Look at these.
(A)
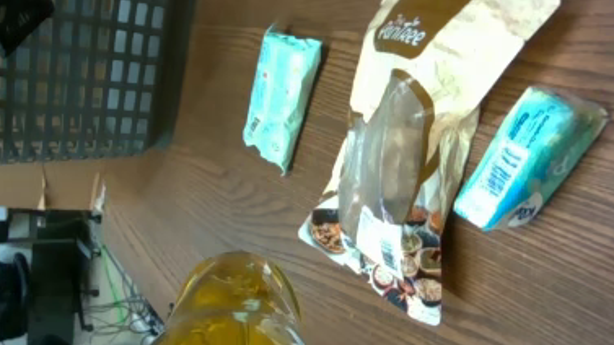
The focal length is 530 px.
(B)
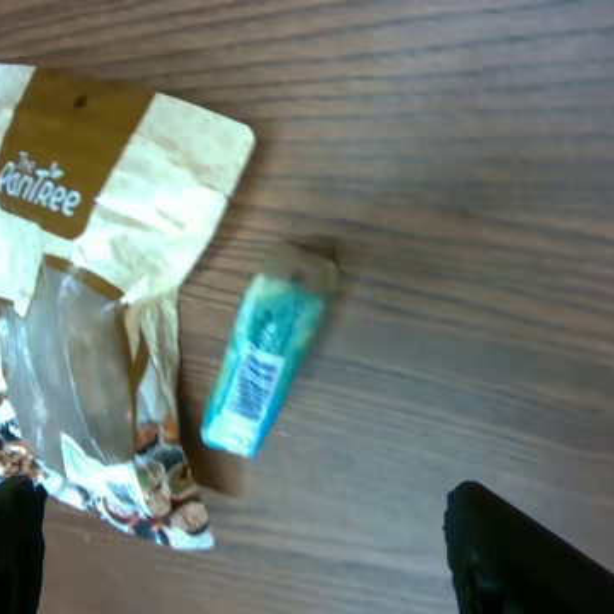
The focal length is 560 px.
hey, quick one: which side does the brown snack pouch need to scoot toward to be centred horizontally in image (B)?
Right
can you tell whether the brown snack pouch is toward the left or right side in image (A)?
Right
